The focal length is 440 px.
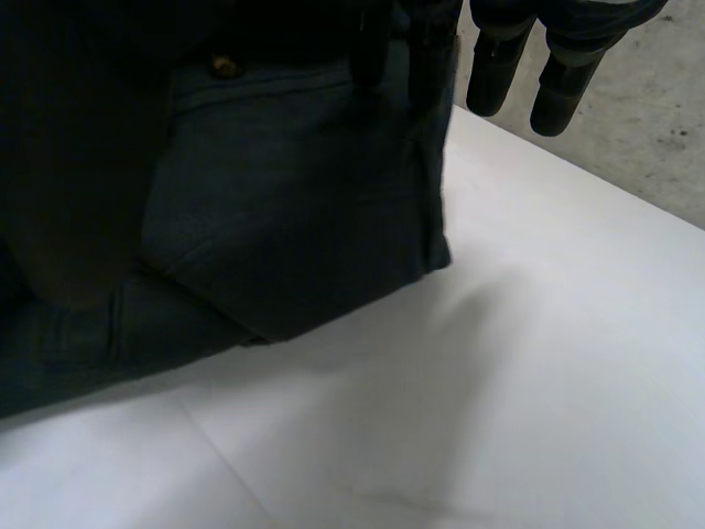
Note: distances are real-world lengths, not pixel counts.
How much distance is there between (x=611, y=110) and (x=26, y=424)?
0.583 m

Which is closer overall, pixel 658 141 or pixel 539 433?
pixel 539 433

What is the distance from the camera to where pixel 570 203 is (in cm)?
40.9

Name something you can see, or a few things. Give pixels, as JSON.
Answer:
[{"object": "small metal button", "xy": [226, 65]}]

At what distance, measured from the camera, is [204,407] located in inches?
5.68

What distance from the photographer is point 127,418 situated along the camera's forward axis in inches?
5.29

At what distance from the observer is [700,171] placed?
0.458 meters

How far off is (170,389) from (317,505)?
0.202ft

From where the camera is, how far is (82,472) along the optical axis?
0.390 feet

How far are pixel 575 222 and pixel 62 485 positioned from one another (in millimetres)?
386

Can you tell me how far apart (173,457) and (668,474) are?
188mm

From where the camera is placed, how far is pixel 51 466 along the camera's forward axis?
118 mm

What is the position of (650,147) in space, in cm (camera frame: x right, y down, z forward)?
(33.7, -12.7, 47.9)

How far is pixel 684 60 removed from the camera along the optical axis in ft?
1.448

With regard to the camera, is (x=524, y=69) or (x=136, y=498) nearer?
(x=136, y=498)

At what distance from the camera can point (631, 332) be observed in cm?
25.3

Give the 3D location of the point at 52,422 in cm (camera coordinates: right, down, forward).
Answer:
(-8.8, 4.8, 12.8)

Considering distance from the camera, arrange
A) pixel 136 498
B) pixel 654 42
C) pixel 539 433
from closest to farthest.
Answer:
pixel 136 498 < pixel 539 433 < pixel 654 42
